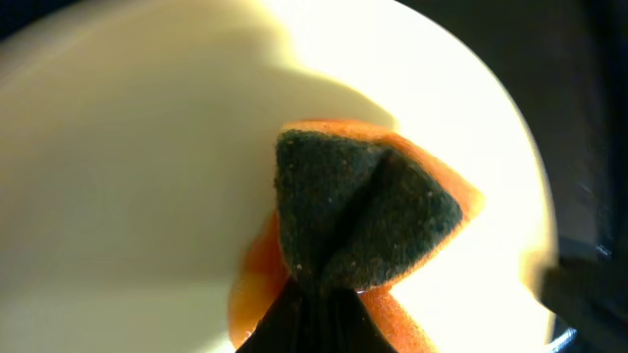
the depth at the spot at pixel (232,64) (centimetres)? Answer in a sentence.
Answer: Measured from the camera, the spot at pixel (232,64) is 8.7 centimeters away.
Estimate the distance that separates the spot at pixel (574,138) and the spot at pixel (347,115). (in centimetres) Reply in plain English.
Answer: Straight-line distance, the spot at pixel (574,138) to the spot at pixel (347,115): 12.6 centimeters.
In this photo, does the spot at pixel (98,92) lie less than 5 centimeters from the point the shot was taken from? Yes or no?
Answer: No.
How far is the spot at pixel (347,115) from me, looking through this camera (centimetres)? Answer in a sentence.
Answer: Along the camera's viewing axis, the spot at pixel (347,115) is 10.1 centimeters out.
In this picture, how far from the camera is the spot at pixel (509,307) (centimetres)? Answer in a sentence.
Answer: From the lens, the spot at pixel (509,307) is about 13.8 centimeters away.
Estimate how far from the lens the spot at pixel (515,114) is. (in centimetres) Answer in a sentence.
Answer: In camera coordinates, the spot at pixel (515,114) has a depth of 13.5 centimeters.
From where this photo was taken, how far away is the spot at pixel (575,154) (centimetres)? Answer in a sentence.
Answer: The camera depth at the spot at pixel (575,154) is 15.4 centimeters.
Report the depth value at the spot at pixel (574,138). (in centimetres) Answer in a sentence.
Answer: The camera is separated from the spot at pixel (574,138) by 15.3 centimeters.
